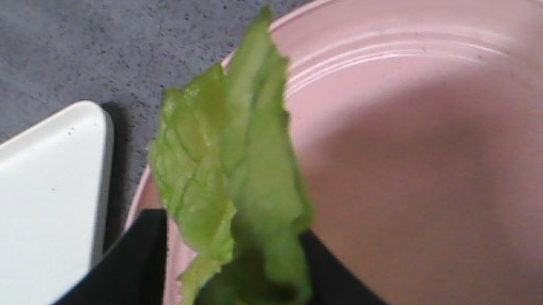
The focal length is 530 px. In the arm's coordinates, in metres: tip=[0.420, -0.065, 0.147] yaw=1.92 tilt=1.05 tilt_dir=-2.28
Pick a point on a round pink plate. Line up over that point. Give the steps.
Round pink plate: at (424, 91)
Spot straight below the gripper: (222, 252)
Offset right in the picture ≈ 0.031 m
Offset up in the picture ≈ 0.068 m
Picture right, in the arm's axes = (cos(yaw), sin(yaw)) = (cos(1.92), sin(1.92)) = (-0.342, 0.940)
Picture up, in the arm's axes = (-sin(yaw), cos(yaw)) = (-0.940, -0.342)
Move = offset right × picture right + offset up × picture up = 0.031 × (-0.342, 0.940) + 0.068 × (-0.940, -0.342) = (-0.075, 0.006) m
Goal = tip + move = (0.420, -0.065) + (-0.075, 0.006) = (0.345, -0.059) m
Distance to move = √((-0.075)² + 0.006²) = 0.075 m
Already lined up (within 0.02 m)? 0.075 ≥ 0.02, so no
